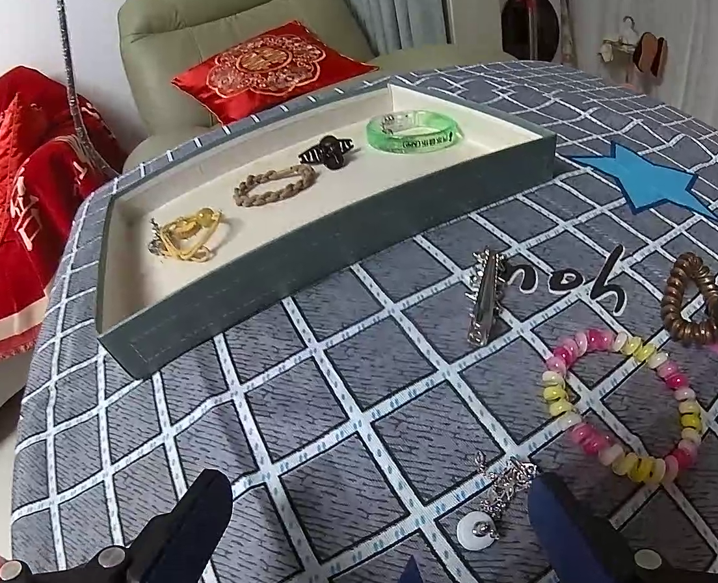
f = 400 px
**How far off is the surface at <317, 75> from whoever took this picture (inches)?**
35.2 inches

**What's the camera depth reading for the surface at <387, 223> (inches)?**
8.1 inches

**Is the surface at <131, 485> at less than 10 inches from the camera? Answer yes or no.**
yes

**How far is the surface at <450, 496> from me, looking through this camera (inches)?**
4.5 inches

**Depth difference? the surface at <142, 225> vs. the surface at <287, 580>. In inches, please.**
8.1 inches

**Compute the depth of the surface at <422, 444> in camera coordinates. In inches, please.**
5.2 inches

